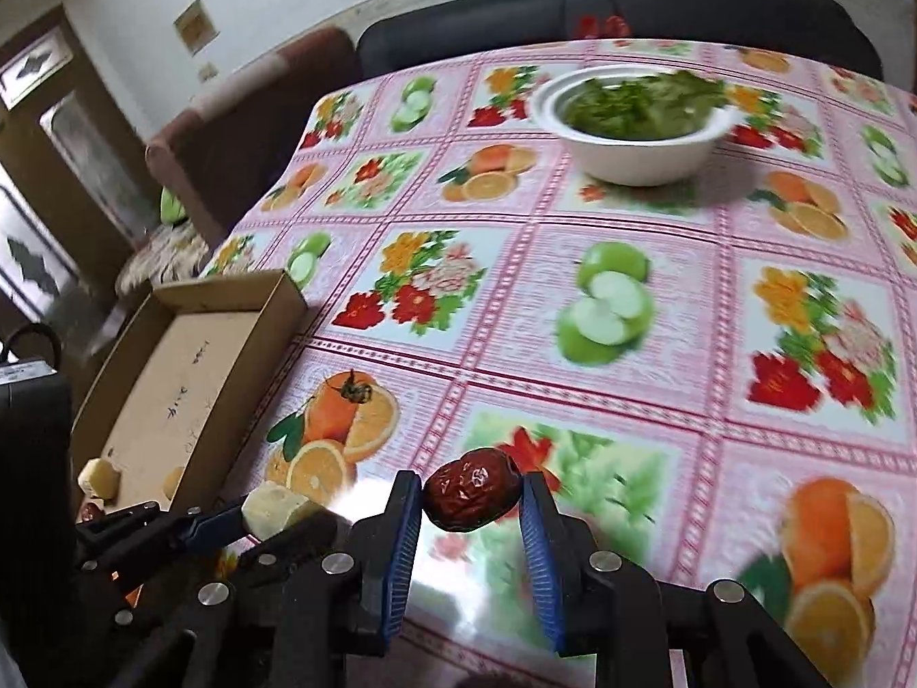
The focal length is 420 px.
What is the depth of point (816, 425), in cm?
13.9
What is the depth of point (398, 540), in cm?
8.4
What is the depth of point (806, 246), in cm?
18.7
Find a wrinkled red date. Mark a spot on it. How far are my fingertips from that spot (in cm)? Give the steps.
Where the fingertips would meet: pixel (471, 491), depth ~ 12.9 cm
Wrinkled red date: pixel (473, 489), depth ~ 11.6 cm
Ahead = object depth - fingertip depth = 11.6 - 12.9 = -1.3 cm
Right of the fingertips ~ 0.1 cm
Down from the fingertips ~ -0.4 cm
Distance = sqrt(ahead**2 + right**2 + down**2) = sqrt((-1.3)**2 + 0.1**2 + (-0.4)**2) = 1.4 cm
